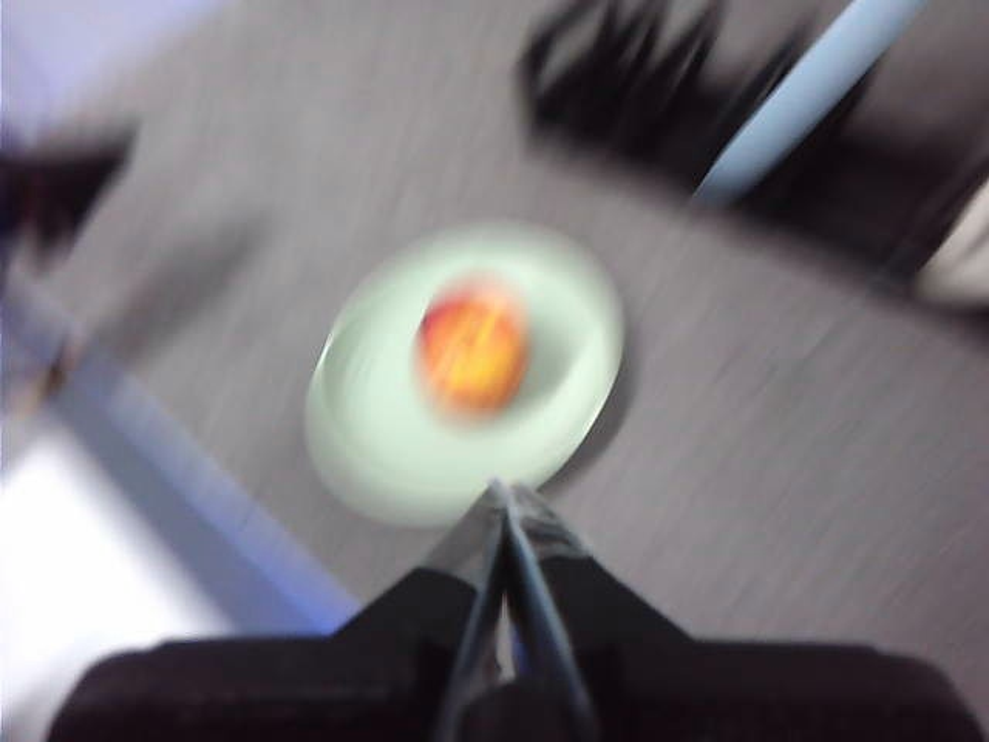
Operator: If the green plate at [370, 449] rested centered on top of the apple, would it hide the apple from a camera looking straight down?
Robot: yes
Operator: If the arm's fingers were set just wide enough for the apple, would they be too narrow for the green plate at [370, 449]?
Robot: yes
